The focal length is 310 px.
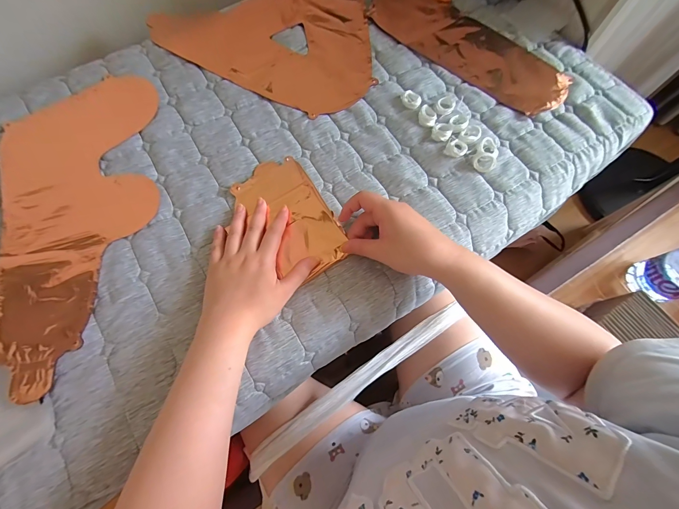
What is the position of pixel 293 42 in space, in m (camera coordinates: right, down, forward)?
(-0.077, -0.357, 0.514)

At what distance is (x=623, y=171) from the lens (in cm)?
123.4

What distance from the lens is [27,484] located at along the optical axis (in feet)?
0.99

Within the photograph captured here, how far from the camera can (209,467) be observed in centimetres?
28.3

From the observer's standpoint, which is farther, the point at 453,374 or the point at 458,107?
the point at 453,374

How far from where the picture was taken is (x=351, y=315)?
14.75 inches

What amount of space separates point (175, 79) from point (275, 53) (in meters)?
0.17

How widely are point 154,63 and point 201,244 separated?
1.106 feet

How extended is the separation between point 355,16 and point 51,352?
26.05 inches

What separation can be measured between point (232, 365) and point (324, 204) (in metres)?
0.23

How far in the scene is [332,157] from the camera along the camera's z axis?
0.44 meters

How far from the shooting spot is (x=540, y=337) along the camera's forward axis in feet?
1.09

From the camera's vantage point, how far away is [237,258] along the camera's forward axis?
36.6 centimetres

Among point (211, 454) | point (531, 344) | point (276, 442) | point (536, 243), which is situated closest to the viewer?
point (211, 454)

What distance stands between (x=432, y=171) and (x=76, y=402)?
1.679 feet

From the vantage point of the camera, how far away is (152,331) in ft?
1.17

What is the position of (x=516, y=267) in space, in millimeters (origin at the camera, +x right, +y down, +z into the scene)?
(670, 48, 1154)

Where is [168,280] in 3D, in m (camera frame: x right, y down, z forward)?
(-0.213, 0.032, 0.380)

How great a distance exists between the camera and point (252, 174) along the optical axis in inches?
17.00

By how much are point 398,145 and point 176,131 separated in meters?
0.33

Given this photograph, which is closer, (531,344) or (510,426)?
(510,426)

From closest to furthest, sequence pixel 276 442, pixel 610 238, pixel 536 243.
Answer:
1. pixel 276 442
2. pixel 610 238
3. pixel 536 243

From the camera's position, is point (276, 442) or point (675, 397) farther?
point (276, 442)
